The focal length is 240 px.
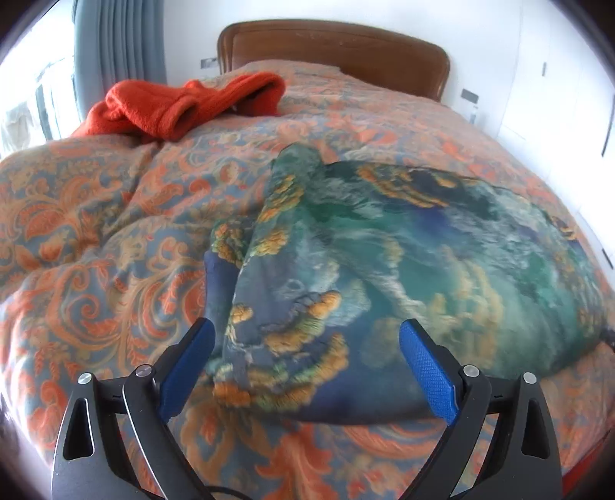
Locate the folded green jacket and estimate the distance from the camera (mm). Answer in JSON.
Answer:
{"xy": [404, 269], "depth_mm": 139}

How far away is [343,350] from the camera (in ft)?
0.369

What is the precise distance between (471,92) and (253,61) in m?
1.758

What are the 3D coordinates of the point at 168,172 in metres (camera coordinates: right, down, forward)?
(-0.207, -0.124, 0.305)

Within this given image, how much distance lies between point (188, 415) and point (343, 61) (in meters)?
1.791

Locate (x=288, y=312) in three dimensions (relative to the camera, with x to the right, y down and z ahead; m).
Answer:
(-0.009, 0.030, 0.123)

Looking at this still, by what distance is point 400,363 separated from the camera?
108 millimetres

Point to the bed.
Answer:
[96,230]

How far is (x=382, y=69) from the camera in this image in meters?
1.199

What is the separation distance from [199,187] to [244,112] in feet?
1.286

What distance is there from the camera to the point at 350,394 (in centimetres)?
10.4

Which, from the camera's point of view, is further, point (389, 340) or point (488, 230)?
point (488, 230)

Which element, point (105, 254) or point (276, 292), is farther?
point (105, 254)

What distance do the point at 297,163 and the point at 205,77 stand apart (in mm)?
1962

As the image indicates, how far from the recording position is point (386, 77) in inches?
48.81

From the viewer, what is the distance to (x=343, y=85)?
105.9 centimetres

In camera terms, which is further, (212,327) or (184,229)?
(184,229)

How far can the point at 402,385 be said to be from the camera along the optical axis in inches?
4.08

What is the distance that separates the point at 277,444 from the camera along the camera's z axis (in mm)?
122
